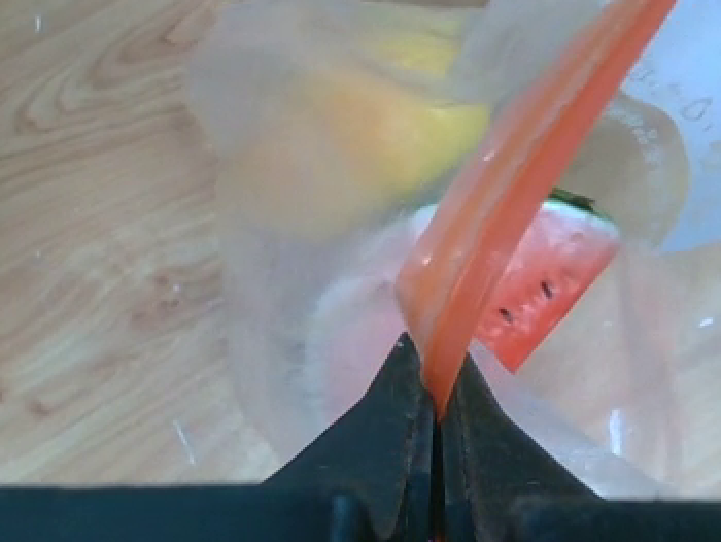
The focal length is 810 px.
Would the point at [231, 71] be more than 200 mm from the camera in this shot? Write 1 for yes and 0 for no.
1

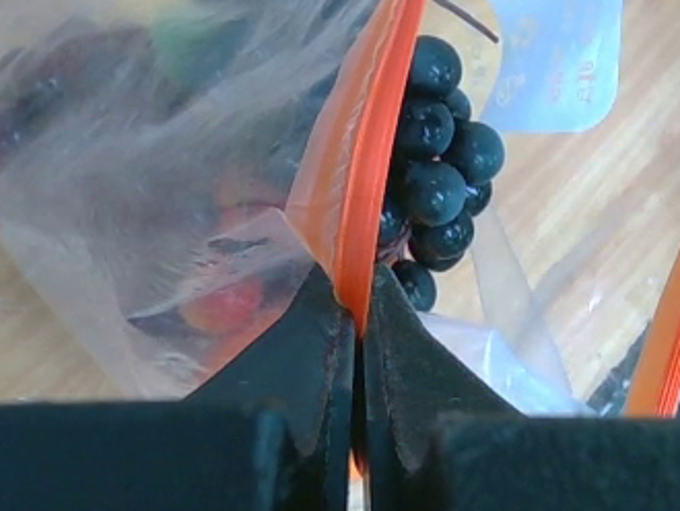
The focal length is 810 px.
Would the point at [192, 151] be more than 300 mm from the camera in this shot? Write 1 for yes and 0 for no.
0

